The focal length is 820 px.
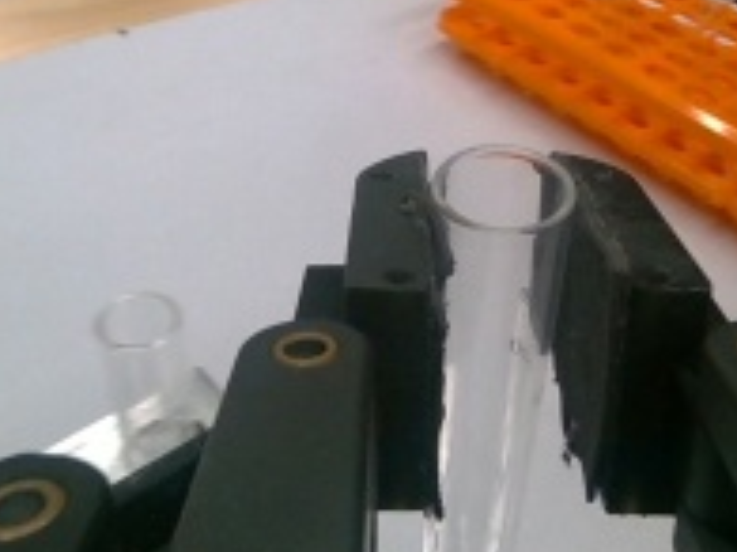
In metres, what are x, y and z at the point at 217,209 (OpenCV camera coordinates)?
(-0.062, -0.028, 0.343)

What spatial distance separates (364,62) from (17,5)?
8.18 inches

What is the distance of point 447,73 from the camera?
17.43 inches

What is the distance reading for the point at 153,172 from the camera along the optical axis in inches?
13.96

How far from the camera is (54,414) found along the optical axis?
26.6 cm

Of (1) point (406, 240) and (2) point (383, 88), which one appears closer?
(1) point (406, 240)

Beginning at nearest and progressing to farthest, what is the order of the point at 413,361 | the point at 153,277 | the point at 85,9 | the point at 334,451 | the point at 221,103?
the point at 334,451
the point at 413,361
the point at 153,277
the point at 221,103
the point at 85,9

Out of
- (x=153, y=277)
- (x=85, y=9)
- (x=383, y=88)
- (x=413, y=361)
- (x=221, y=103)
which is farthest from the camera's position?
(x=85, y=9)

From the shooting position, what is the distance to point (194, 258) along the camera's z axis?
32.2 cm

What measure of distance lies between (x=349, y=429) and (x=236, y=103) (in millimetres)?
354

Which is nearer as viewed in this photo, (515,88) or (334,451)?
(334,451)

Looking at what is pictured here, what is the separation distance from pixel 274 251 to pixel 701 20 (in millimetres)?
268

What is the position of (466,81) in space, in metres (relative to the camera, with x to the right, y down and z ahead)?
(0.054, -0.107, 0.441)

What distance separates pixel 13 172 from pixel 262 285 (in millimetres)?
119

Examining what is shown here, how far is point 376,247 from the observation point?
0.084 meters

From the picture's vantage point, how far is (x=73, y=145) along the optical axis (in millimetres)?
361

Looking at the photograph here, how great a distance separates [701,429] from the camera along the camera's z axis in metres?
0.074

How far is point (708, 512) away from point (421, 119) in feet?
1.148

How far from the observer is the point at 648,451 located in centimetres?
8.3

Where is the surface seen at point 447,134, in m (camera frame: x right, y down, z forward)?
(0.040, -0.071, 0.403)

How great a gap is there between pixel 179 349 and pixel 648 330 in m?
0.105

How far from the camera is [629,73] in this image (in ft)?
1.243

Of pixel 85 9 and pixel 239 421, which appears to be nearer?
pixel 239 421
